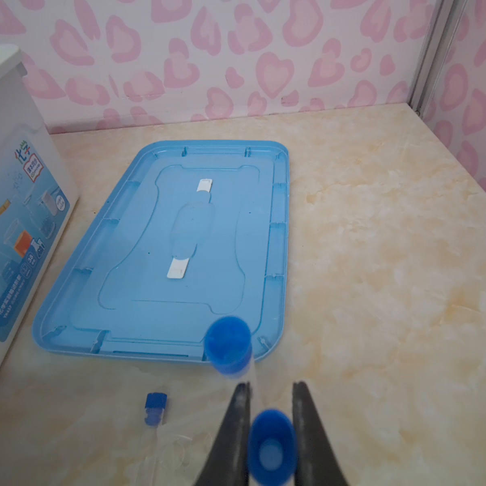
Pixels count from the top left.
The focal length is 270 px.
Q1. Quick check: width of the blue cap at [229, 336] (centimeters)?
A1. 1.6

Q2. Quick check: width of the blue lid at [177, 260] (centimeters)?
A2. 24.9

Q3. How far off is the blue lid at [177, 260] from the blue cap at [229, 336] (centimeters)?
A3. 24.0

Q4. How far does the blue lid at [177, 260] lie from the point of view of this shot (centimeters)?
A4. 31.4

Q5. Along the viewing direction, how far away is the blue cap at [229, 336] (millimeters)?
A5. 92

